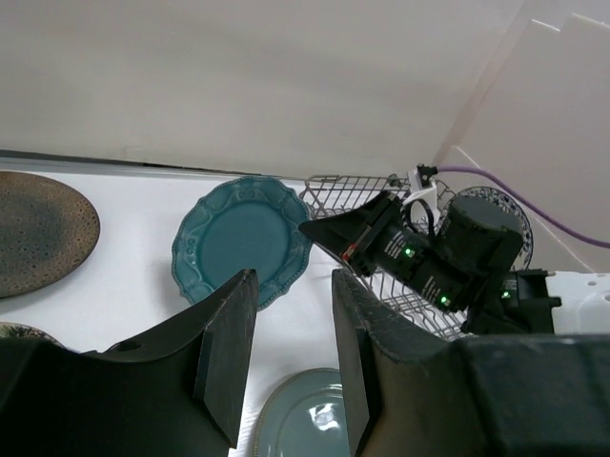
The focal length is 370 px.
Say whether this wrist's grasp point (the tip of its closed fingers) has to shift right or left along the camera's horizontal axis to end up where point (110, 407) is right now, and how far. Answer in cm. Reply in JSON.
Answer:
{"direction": "left", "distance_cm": 1.9}

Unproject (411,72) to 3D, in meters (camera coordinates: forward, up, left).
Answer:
(0.834, 0.362, -0.233)

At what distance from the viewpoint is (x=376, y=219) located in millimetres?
423

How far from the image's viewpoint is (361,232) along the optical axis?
0.418 metres

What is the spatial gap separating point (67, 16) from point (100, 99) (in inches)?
4.97

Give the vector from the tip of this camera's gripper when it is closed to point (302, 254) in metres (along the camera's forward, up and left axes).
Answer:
(0.314, -0.010, 0.000)

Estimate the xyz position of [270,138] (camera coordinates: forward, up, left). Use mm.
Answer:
(810, 207, 81)

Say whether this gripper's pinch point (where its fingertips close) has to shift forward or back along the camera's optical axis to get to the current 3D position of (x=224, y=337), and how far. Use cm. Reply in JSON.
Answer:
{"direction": "back", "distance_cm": 5.7}

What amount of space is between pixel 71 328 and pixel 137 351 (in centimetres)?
46.9

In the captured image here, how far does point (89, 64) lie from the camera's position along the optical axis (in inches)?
22.87

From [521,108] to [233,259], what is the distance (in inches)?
30.65

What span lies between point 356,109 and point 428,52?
0.643 ft

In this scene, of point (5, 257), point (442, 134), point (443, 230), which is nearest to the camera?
point (443, 230)

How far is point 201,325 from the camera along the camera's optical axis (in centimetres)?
8.8

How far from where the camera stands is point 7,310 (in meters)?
0.437

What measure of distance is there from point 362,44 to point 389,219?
1.602 ft

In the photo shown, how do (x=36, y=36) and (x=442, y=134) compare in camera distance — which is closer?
(x=36, y=36)

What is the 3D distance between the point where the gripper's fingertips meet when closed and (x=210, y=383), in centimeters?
7.3

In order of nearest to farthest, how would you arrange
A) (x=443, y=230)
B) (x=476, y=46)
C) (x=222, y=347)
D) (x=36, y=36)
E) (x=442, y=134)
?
(x=222, y=347), (x=443, y=230), (x=36, y=36), (x=476, y=46), (x=442, y=134)

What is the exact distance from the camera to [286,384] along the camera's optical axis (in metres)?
0.481

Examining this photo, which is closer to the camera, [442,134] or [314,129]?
[314,129]

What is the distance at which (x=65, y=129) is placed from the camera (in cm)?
63.4

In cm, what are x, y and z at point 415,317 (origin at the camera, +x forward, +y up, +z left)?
(67.4, -15.2, -19.5)

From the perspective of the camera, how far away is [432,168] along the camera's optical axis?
44.3cm

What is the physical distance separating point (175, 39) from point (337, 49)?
304 millimetres

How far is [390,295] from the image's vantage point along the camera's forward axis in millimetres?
697

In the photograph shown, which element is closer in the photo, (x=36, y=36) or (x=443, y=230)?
(x=443, y=230)
